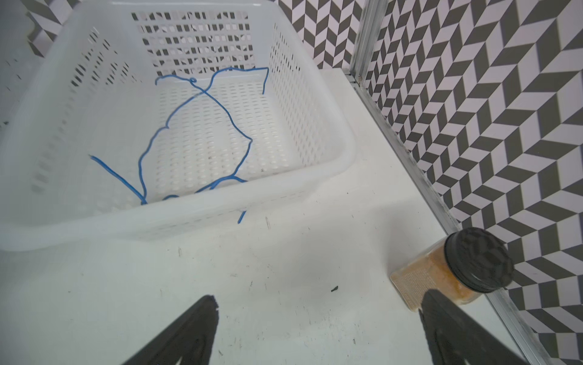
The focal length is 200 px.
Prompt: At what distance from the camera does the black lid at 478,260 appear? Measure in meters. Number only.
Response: 0.15

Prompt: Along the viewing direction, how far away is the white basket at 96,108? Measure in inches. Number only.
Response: 10

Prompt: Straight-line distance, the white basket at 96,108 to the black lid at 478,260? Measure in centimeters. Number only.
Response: 45

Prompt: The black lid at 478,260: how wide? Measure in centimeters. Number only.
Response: 5

